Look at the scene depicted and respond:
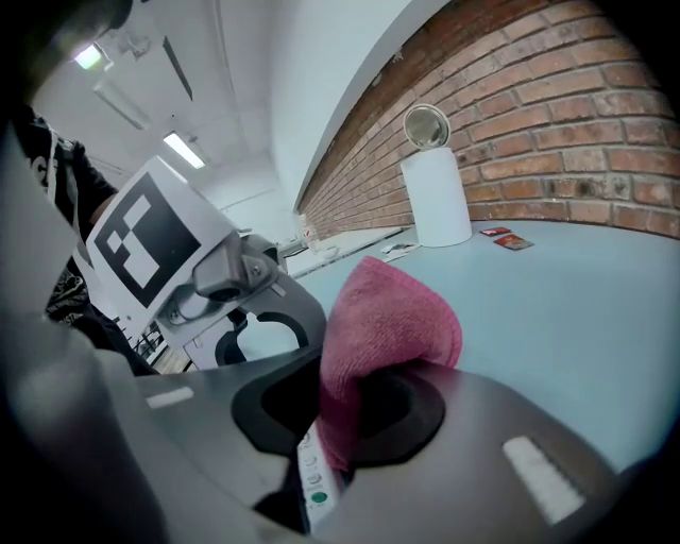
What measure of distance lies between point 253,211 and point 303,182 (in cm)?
256.8

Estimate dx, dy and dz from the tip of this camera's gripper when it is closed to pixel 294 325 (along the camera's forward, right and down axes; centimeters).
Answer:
(0.2, -2.7, -1.2)

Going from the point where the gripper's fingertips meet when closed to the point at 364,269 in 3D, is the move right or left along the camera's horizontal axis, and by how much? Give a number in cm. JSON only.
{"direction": "right", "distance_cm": 2.2}

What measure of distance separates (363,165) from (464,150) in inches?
23.75

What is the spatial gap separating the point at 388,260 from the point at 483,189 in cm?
38.3

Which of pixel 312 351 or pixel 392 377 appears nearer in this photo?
pixel 392 377

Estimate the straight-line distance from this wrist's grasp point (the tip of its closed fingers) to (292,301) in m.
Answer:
0.041

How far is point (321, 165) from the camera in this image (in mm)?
1364

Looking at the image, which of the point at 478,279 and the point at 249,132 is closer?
the point at 478,279

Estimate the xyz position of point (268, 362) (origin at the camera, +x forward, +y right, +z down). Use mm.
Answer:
(70, -38, 48)

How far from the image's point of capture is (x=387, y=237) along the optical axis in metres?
0.754

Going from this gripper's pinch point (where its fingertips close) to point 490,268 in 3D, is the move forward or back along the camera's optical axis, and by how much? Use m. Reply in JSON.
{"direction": "forward", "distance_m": 0.091}

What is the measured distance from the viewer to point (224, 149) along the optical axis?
2525 millimetres

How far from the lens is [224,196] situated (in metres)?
3.250

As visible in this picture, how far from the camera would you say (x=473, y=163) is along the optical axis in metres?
0.353

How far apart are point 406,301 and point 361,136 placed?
98.6 centimetres

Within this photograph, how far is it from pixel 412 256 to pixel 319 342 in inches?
12.27

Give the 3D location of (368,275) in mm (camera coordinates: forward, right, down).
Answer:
(101, 16, 5)

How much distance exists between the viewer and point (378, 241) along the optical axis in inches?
28.76

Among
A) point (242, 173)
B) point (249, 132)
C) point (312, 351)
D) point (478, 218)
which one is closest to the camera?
point (312, 351)

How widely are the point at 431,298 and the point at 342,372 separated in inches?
2.47

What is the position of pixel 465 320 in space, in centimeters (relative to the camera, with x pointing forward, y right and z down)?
(14.3, 13.2, 5.6)

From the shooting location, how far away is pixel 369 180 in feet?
2.849

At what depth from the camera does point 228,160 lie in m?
3.039

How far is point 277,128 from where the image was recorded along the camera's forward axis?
1.694 m

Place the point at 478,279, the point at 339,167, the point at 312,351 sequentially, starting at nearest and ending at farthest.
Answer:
the point at 312,351 < the point at 478,279 < the point at 339,167
